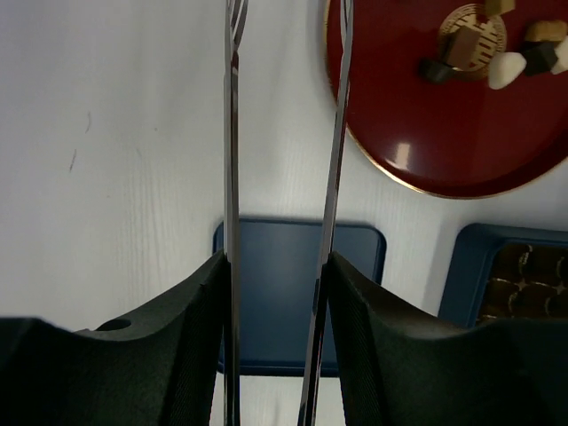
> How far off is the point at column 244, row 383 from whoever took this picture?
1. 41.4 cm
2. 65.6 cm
1. 41.4 cm
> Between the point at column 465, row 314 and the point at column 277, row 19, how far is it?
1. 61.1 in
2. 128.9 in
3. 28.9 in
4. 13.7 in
4. 13.7 in
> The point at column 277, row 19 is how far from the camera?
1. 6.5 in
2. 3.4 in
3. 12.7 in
3. 12.7 in
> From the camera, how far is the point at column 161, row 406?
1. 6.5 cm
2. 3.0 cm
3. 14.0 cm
1. 6.5 cm
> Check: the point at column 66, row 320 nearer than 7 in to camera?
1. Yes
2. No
2. No
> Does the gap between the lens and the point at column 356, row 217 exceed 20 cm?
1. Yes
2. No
1. Yes
